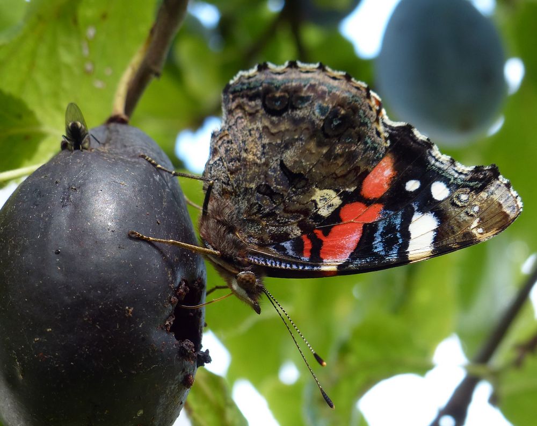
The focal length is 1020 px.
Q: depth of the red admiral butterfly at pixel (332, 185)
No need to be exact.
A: approximately 5 inches
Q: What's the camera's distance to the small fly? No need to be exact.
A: approximately 4 inches
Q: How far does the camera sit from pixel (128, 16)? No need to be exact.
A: approximately 5 inches
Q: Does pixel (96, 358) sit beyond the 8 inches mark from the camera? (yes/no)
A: no
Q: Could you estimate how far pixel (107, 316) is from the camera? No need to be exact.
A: approximately 4 inches
